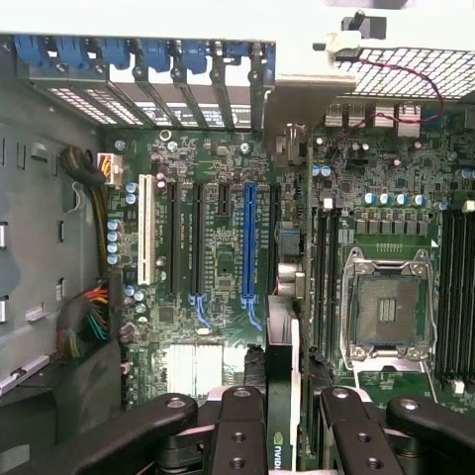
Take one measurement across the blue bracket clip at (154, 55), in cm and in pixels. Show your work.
Actual size: about 1.3 cm
Edge pixels: (144, 56), (169, 54)
Size in the image = sqrt((169 - 144)^2 + (56 - 54)^2) = 25 px
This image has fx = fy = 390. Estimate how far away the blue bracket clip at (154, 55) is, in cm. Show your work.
Distance from the camera = focal length * actual size / size in the image = 390 * 1.3 / 25 = 20.3 cm
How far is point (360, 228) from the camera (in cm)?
31.7
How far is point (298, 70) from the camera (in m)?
0.165
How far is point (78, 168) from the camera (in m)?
0.249
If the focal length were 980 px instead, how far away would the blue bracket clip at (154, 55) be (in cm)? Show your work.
Distance from the camera = focal length * actual size / size in the image = 980 * 1.3 / 25 = 51.0 cm
